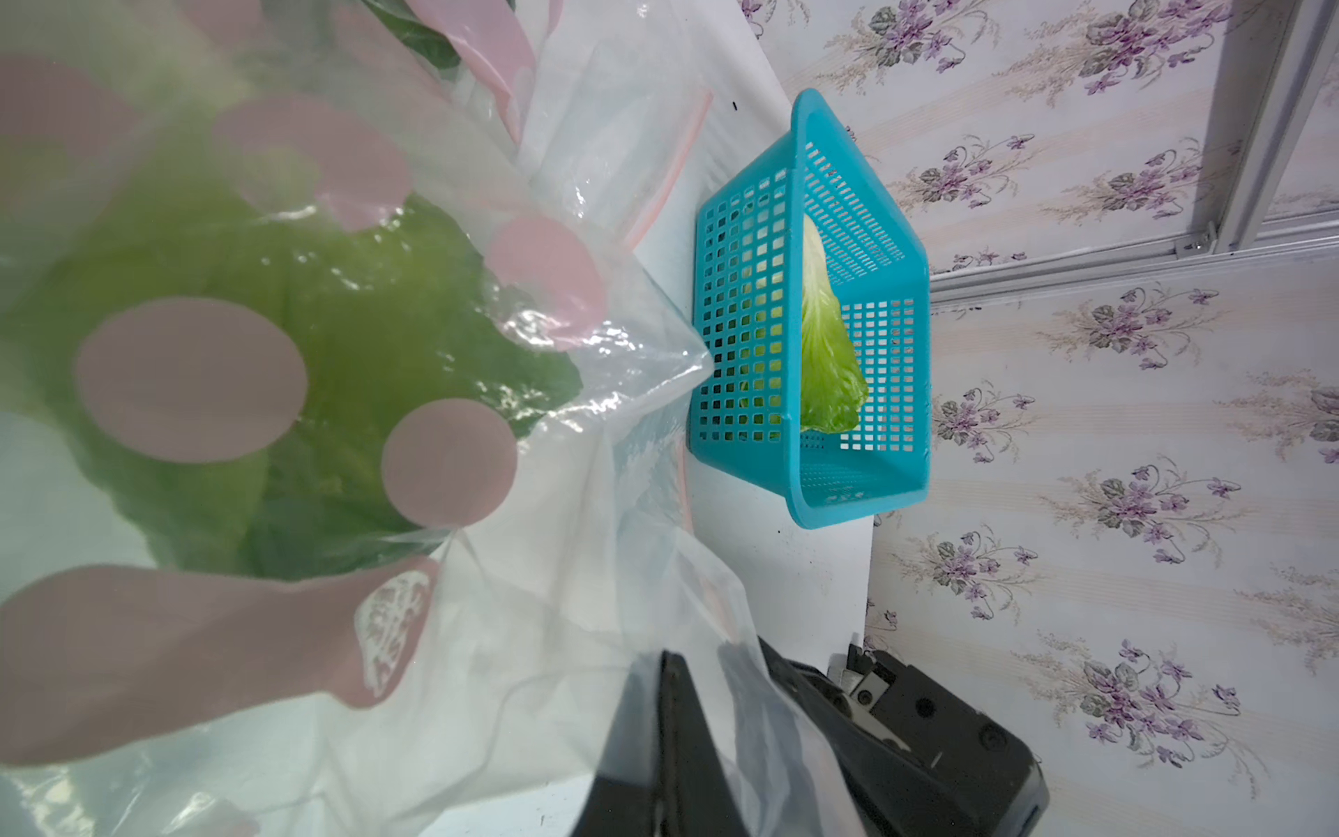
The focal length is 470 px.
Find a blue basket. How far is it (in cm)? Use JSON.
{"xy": [755, 294], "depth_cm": 31.0}
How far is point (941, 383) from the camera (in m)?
0.78
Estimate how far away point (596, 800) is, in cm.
6.1
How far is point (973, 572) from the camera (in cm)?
68.4
